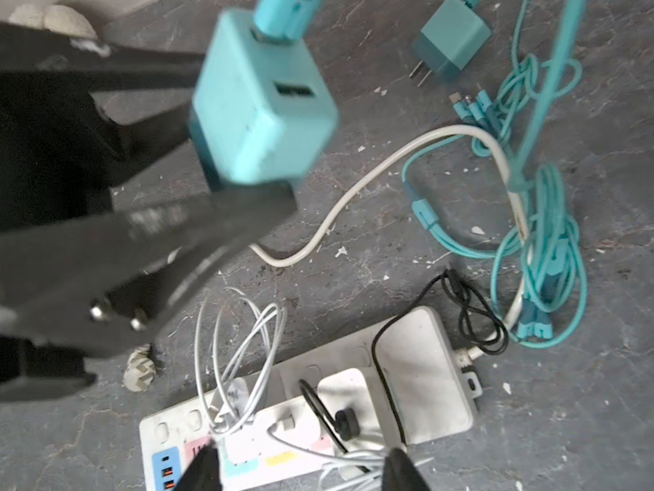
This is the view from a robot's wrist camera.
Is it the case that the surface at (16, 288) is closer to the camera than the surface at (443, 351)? yes
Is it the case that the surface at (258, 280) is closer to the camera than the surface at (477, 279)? no
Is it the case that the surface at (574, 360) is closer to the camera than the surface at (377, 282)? yes
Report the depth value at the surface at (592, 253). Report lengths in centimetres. 27.1
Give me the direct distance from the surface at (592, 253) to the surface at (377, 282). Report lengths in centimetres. 14.8
